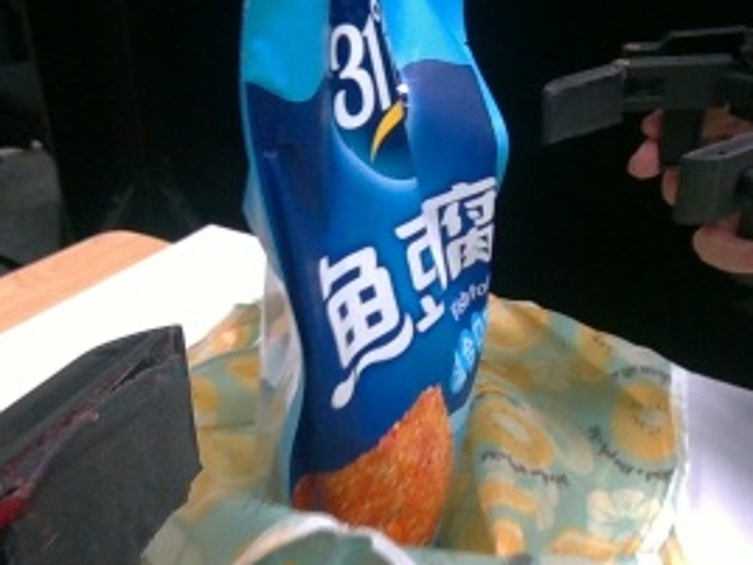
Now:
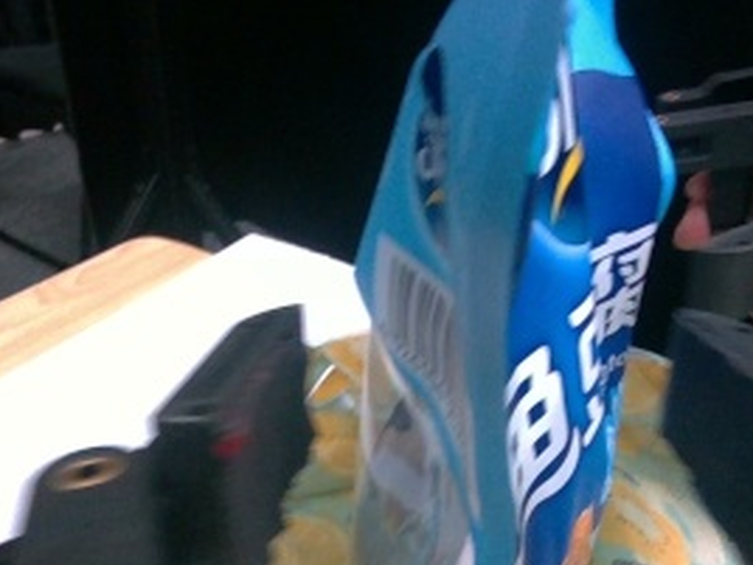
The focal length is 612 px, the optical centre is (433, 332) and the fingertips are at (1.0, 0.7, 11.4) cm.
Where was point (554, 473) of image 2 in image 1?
[388, 343]
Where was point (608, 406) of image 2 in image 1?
[468, 323]
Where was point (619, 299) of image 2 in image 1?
[470, 237]
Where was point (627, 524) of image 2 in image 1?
[501, 430]
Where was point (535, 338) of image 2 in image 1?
[360, 240]
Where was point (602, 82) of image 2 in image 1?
[442, 69]
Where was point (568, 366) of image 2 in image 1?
[397, 267]
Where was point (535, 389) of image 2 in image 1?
[364, 277]
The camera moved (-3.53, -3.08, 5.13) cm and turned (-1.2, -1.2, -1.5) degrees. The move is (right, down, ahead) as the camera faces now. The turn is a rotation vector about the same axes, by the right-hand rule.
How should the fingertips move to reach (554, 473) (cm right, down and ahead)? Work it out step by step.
In image 1: (388, 343)
Lens distortion: small
Corrected for the turn = (388, 343) rotated by (1.2, 1.2, 1.5) degrees = (401, 329)
Shift in x = 401 − 554 = -153 px
Pixels from centre = 401 − 433 = -32 px
Depth = (focal length × move right − pixels from centre × move ahead) ÷ shift = (612 × (-3.53) − (-32) × 5.13) ÷ (-153) = (-2160.36 − (-164.16)) ÷ (-153) = -1996.2 ÷ (-153) = 13.0 cm
Right of the camera = (x − centre x) × depth ÷ focal length = (554 − 433) × 13.0 ÷ 612 = 2.6 cm
Down from the camera = (y − centre y) × depth ÷ focal length = (473 − 332) × 13.0 ÷ 612 = 3.0 cm
Offset = (right, down, depth) − fingertips = (2.6, 3.0, 13.0) − (1.0, 0.7, 11.4) = (1.6, 2.3, 1.6) cm
If I closed now, would that point be between the fingertips? no
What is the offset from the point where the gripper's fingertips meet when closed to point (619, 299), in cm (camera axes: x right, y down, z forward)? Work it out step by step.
In image 1: (470, 237)
Lens distortion: small
Corrected for the turn = (470, 237) rotated by (1.2, 1.2, 1.5) degrees = (486, 225)
Shift in x = 486 − 619 = -133 px
Pixels from centre = 486 − 433 = 53 px
Depth = (focal length × move right − pixels from centre × move ahead) ÷ shift = (612 × (-3.53) − 53 × 5.13) ÷ (-133) = (-2160.36 − 271.89) ÷ (-133) = -2432.25 ÷ (-133) = 18.3 cm
Right of the camera = (x − centre x) × depth ÷ focal length = (619 − 433) × 18.3 ÷ 612 = 5.6 cm
Down from the camera = (y − centre y) × depth ÷ focal length = (299 − 332) × 18.3 ÷ 612 = -1.0 cm
Offset = (right, down, depth) − fingertips = (5.6, -1.0, 18.3) − (1.0, 0.7, 11.4) = (4.6, -1.7, 6.9) cm
If I closed now, would that point be between the fingertips? no
